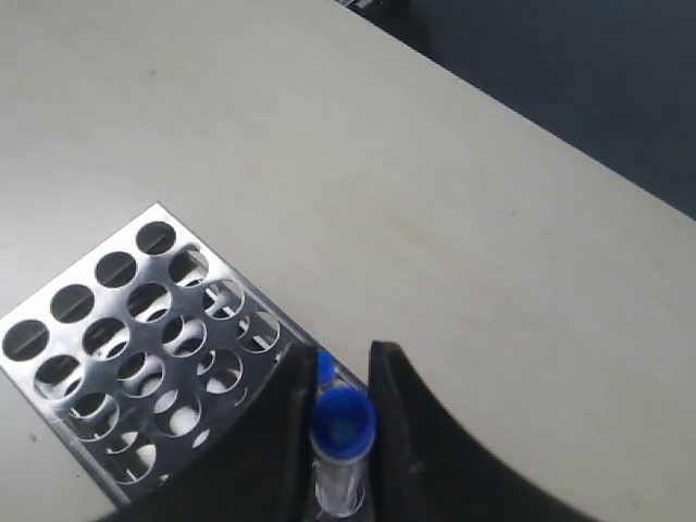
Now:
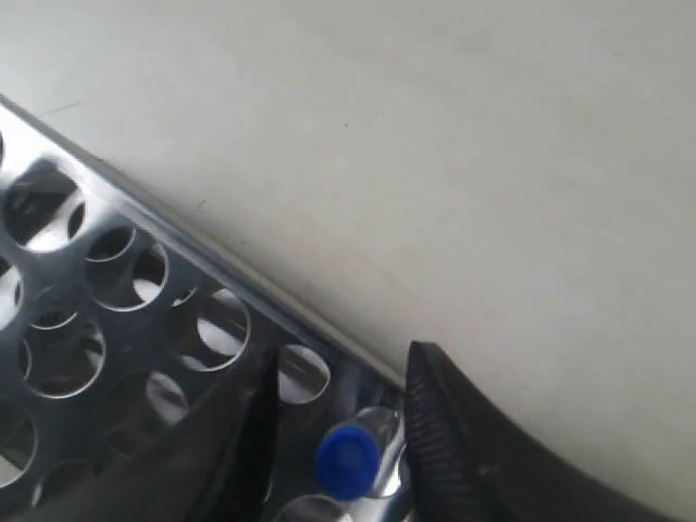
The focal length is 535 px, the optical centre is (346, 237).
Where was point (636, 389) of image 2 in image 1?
[516, 458]
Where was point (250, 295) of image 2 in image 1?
[283, 320]
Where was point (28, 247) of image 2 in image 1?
[177, 284]
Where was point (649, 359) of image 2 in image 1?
[525, 438]
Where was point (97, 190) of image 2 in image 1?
[214, 262]
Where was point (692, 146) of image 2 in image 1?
[553, 308]
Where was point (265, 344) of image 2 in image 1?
[286, 342]
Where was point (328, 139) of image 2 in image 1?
[330, 277]
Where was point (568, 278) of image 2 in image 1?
[473, 378]
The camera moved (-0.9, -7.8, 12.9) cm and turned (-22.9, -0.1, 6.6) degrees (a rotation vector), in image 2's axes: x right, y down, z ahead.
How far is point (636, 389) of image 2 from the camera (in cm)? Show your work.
Same point in image 1: (516, 458)
Lens distortion: small
Corrected for the turn = (516, 458) rotated by (22.9, 0.1, -6.6) degrees = (516, 214)
Disparity in y = 214 - 389 = -175 px
Pixels from centre = 214 - 237 = -23 px
Depth = (focal length * move down - pixels from centre * move ahead) / disparity = (535 * (-7.8) - (-23) * 12.9) / (-175) = (-4173 - (-296.7)) / (-175) = -3876.3 / (-175) = 22.2 cm
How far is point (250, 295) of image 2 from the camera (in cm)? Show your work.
Same point in image 1: (283, 320)
Lens distortion: small
Corrected for the turn = (283, 320) rotated by (22.9, 0.1, -6.6) degrees = (280, 110)
Disparity in y = 110 - 295 = -185 px
Pixels from centre = 110 - 237 = -127 px
Depth = (focal length * move down - pixels from centre * move ahead) / disparity = (535 * (-7.8) - (-127) * 12.9) / (-185) = (-4173 - (-1638.3)) / (-185) = -2534.7 / (-185) = 13.7 cm
